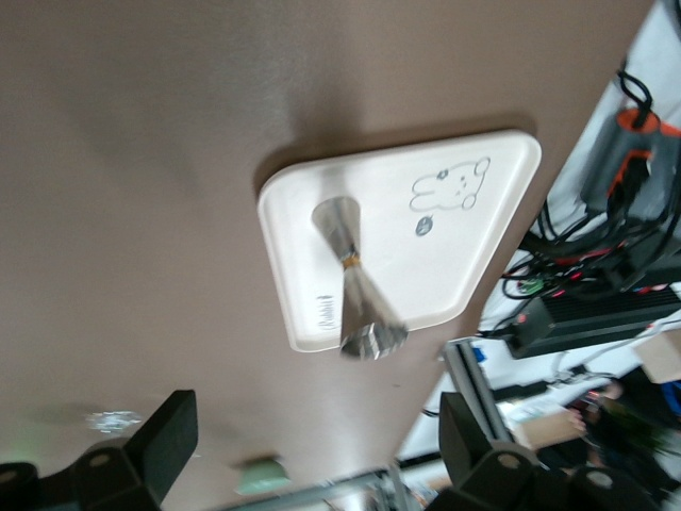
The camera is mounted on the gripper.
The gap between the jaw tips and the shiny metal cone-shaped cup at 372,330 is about 10.1 centimeters.
